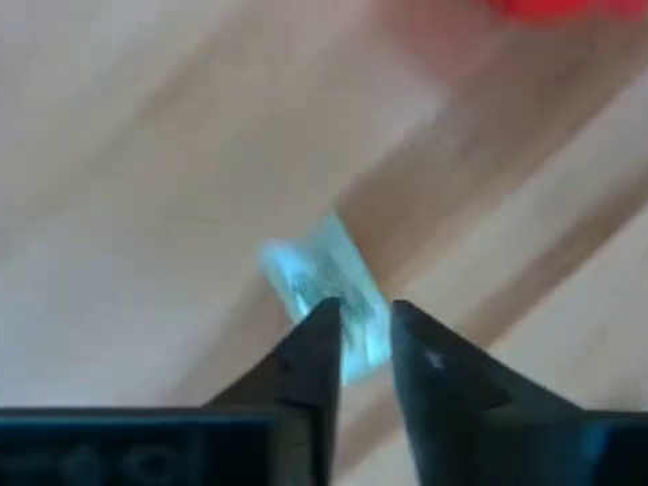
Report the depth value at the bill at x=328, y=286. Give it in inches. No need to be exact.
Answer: 7 inches.
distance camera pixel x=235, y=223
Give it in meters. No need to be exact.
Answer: 0.16 meters.
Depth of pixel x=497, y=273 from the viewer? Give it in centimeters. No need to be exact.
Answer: 17 centimeters.
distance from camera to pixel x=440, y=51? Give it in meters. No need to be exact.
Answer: 0.16 meters.
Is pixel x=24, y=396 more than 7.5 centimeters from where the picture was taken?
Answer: Yes.
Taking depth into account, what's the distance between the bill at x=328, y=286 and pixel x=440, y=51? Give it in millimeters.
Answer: 96 millimeters.
